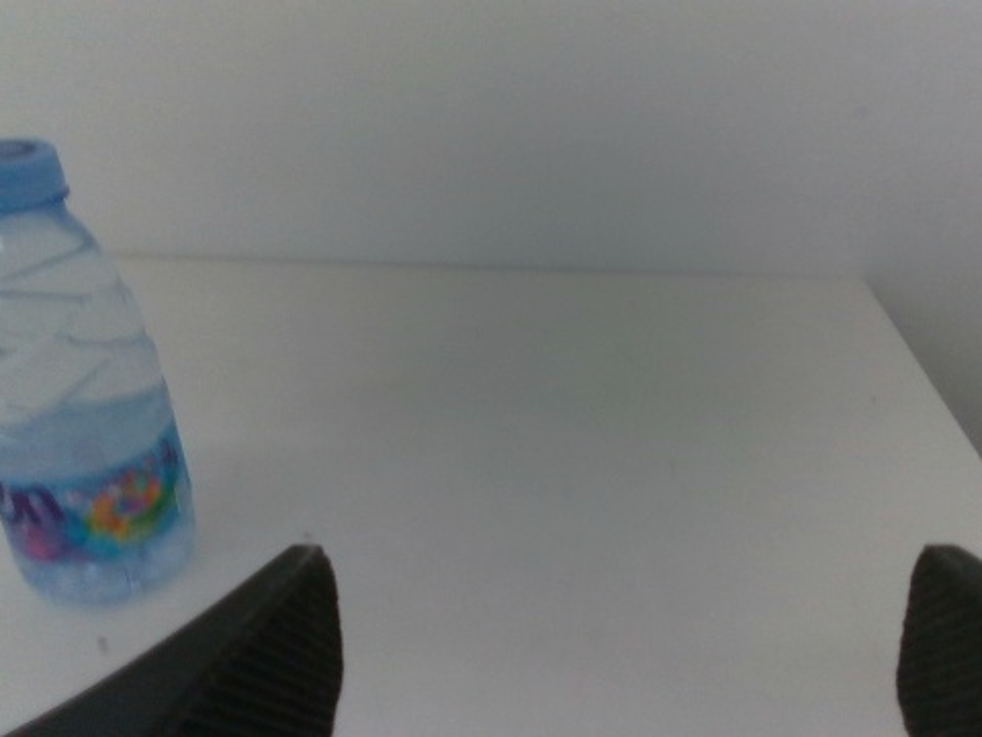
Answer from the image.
required lateral move for the bottle:
Left.
the bottle depth:
311 mm.
